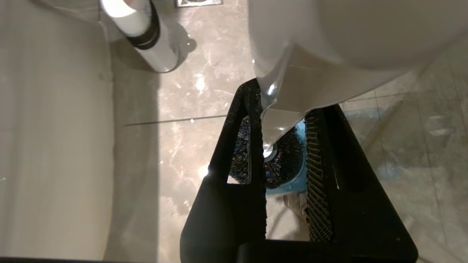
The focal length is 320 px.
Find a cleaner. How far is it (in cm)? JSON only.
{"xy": [125, 0], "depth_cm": 41.4}
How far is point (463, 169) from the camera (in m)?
0.59
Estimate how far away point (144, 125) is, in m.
0.63
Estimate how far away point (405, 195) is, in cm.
58.4
